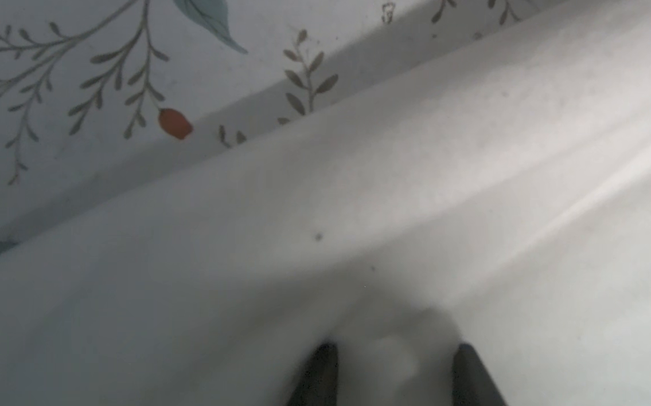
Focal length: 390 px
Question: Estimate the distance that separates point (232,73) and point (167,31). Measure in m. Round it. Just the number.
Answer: 0.02

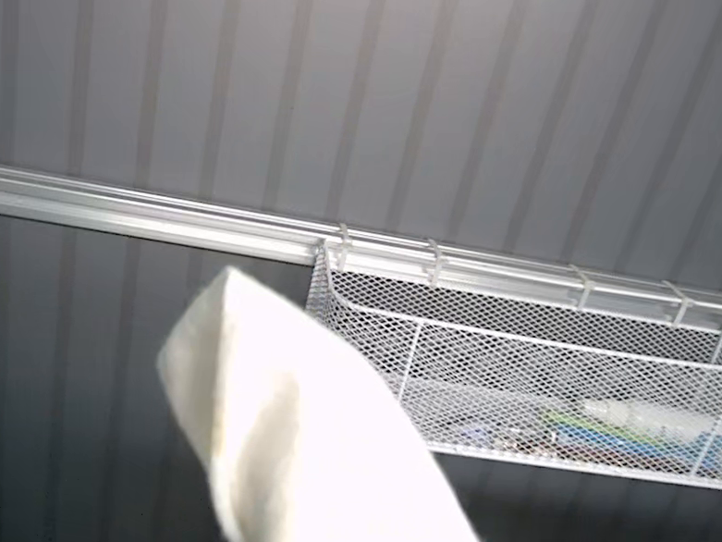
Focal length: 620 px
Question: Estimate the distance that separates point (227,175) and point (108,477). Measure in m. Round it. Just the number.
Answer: 0.33

